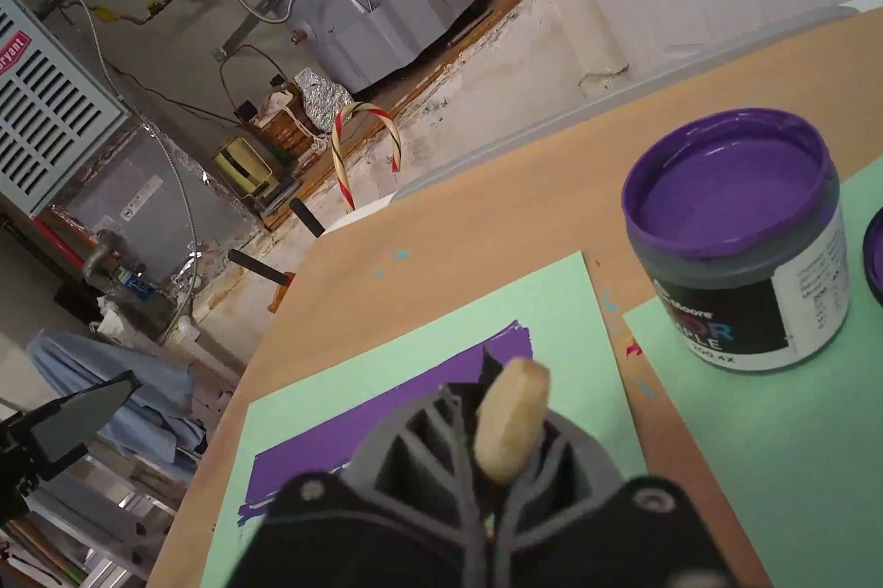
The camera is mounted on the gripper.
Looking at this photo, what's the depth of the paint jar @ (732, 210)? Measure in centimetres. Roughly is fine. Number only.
16
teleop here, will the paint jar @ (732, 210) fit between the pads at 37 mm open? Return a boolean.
False
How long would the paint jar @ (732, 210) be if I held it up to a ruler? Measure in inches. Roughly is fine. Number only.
4
